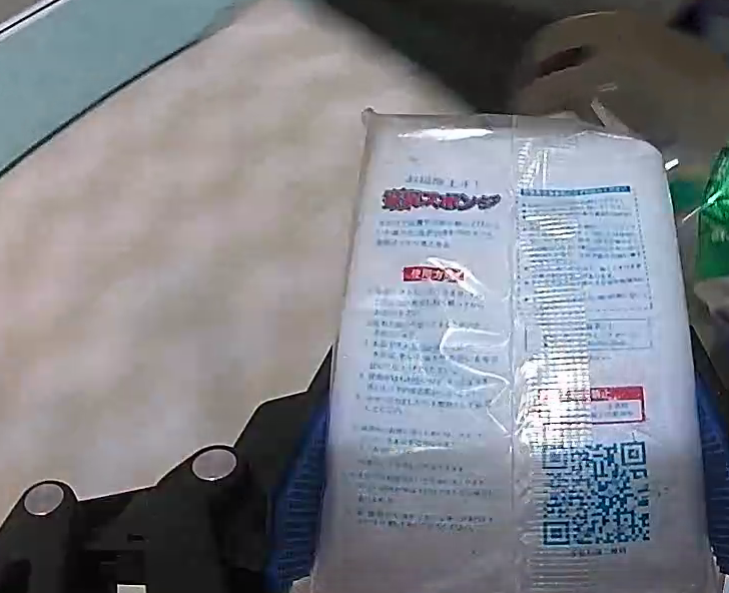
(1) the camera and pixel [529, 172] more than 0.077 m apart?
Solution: Yes.
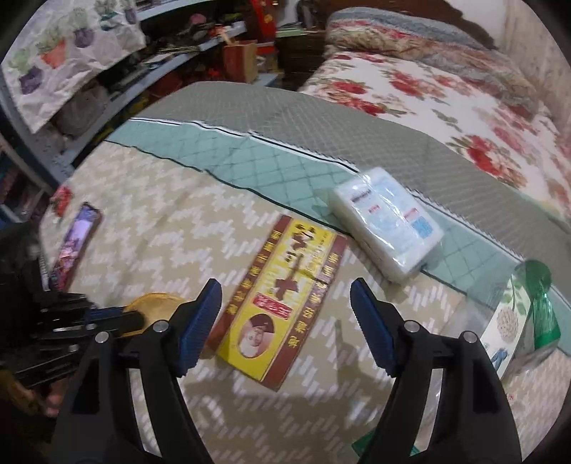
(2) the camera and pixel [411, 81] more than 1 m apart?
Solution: No.
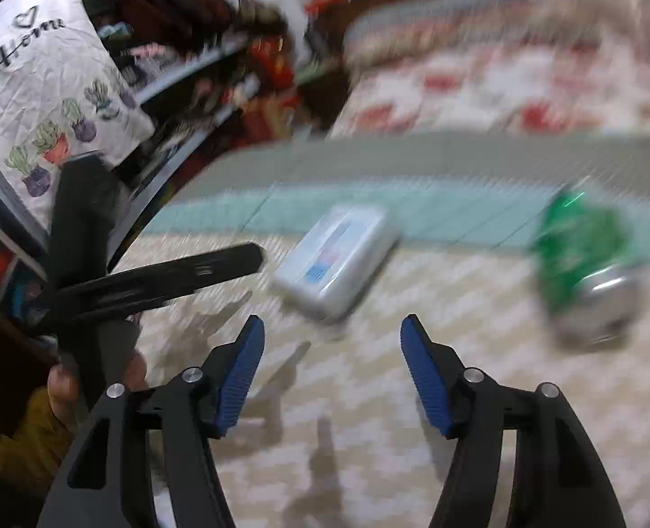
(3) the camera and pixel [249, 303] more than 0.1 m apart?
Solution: Yes.
